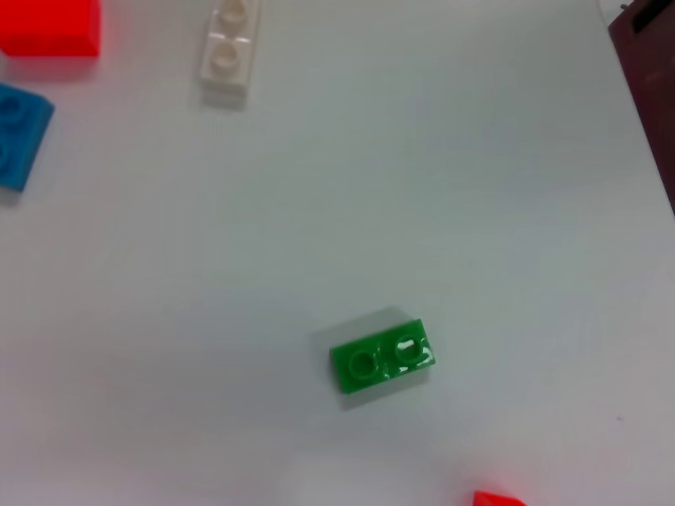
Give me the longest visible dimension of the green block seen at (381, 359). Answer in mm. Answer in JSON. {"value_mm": 33}
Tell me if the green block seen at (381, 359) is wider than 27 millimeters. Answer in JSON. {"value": false}
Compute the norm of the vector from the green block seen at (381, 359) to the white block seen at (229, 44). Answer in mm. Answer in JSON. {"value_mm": 118}
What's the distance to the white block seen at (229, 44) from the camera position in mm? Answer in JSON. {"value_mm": 220}
